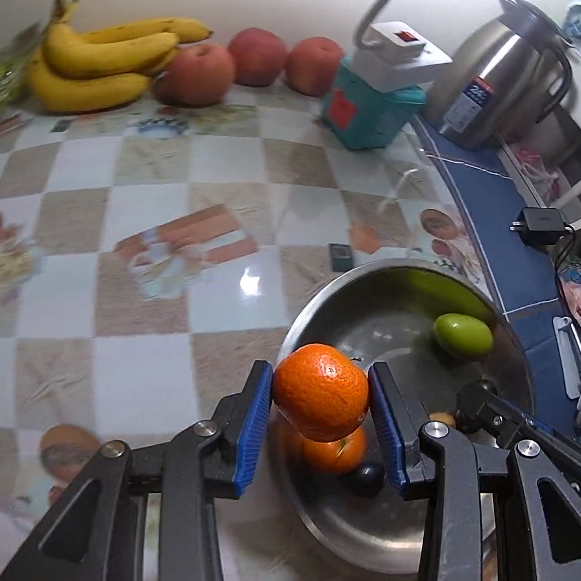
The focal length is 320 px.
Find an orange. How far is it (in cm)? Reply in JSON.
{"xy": [318, 389], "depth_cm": 10.5}
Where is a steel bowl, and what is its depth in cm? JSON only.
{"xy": [375, 312], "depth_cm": 23.8}
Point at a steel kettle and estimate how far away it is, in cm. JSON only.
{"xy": [486, 92], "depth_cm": 34.2}
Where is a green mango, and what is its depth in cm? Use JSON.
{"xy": [464, 336], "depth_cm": 22.6}
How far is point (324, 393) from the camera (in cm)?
10.5
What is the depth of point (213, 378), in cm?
18.4
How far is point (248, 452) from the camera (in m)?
0.076
